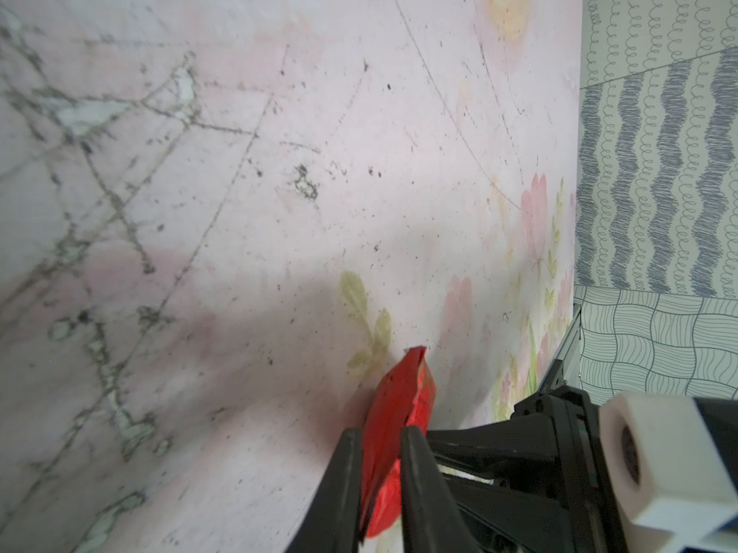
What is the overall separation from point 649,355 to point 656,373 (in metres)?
0.033

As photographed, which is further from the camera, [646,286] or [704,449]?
[646,286]

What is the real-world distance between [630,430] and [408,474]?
82mm

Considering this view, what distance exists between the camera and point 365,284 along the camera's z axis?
150 millimetres

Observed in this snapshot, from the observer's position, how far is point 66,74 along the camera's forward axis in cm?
7.2

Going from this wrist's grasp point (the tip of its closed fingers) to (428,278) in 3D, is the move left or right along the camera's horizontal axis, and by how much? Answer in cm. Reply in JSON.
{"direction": "right", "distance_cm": 3.3}

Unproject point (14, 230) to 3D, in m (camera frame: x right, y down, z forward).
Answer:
(-0.075, -0.009, 0.069)

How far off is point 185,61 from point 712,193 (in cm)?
71.1

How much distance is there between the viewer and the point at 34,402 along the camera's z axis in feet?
0.242

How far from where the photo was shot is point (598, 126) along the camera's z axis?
1.785 feet

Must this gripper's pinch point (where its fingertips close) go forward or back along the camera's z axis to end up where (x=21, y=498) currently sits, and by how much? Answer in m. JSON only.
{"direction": "back", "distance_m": 0.023}

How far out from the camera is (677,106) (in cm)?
47.0

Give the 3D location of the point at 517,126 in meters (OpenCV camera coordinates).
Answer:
(0.142, -0.134, 0.288)

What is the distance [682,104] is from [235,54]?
680 millimetres

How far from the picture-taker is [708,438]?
89 mm

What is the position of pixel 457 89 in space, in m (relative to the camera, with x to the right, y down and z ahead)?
(0.058, -0.115, 0.200)

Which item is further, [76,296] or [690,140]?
[690,140]

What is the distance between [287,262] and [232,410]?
5.1 cm

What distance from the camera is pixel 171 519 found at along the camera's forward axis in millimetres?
97

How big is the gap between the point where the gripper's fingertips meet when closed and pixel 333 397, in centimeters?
4.9

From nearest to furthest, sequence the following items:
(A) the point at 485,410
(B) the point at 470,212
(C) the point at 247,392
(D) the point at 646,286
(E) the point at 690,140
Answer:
1. (C) the point at 247,392
2. (B) the point at 470,212
3. (A) the point at 485,410
4. (E) the point at 690,140
5. (D) the point at 646,286

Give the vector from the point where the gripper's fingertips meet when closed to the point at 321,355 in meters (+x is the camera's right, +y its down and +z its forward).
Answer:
(-0.024, -0.017, 0.037)

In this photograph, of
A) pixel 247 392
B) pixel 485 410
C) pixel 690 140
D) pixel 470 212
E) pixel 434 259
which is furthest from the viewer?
pixel 690 140

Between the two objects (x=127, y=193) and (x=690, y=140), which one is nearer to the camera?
(x=127, y=193)

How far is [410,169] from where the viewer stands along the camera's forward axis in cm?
17.0

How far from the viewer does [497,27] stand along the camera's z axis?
0.239 metres
